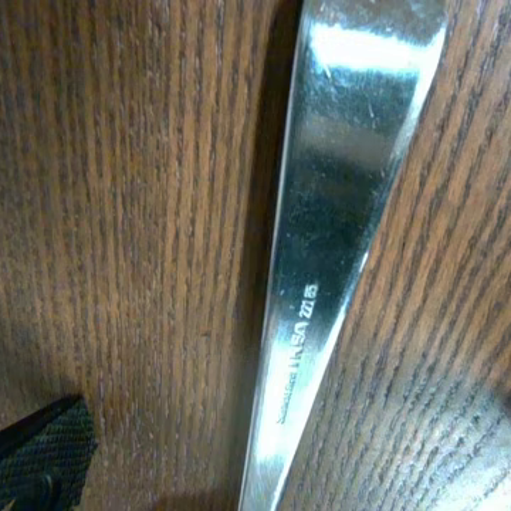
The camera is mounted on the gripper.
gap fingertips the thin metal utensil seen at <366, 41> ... 2.8 inches
